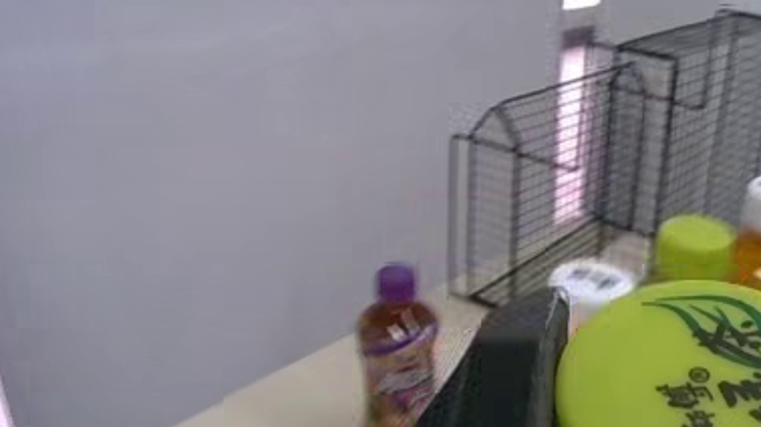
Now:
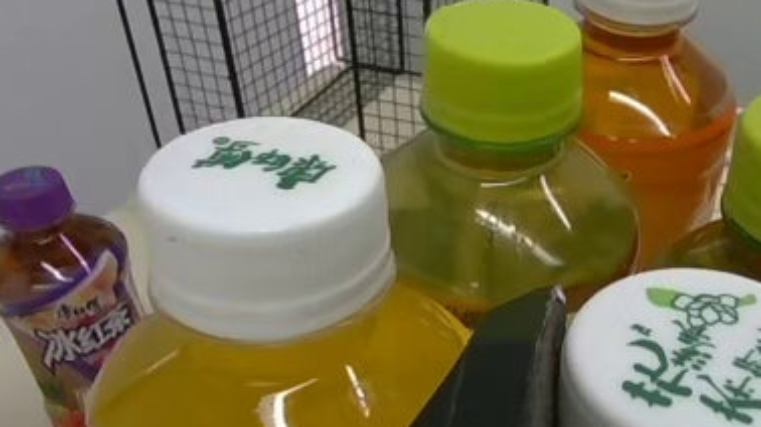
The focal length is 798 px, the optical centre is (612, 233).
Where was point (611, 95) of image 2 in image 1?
[754, 271]
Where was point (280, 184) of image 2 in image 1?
[597, 288]
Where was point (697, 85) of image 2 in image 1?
out of view
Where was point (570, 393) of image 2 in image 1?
on the gripper
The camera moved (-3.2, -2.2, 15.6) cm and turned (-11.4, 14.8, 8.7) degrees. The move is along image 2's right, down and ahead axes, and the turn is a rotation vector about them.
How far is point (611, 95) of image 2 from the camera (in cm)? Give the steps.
Match in image 1: (754, 271)
Lens distortion: small
Without the rotation = (754, 271) rotated by (11.4, -14.8, -8.7) degrees = (539, 105)
Disparity in x = 539 - 611 = -72 px
Pixels from centre = 539 - 612 = -73 px
Depth = (focal length × move right - pixels from centre × move ahead) / disparity = (798 × (-3.2) - (-73) × 15.6) / (-72) = (-2553.6 - (-1138.8)) / (-72) = -1414.8 / (-72) = 19.6 cm
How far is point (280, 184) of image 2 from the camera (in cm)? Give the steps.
Match in image 1: (597, 288)
Lens distortion: small
Without the rotation = (597, 288) rotated by (11.4, -14.8, -8.7) degrees = (381, 145)
Disparity in x = 381 - 280 = 101 px
Pixels from centre = 381 - 612 = -231 px
Depth = (focal length × move right - pixels from centre × move ahead) / disparity = (798 × (-3.2) - (-231) × 15.6) / 101 = (-2553.6 - (-3603.6)) / 101 = 1050 / 101 = 10.4 cm
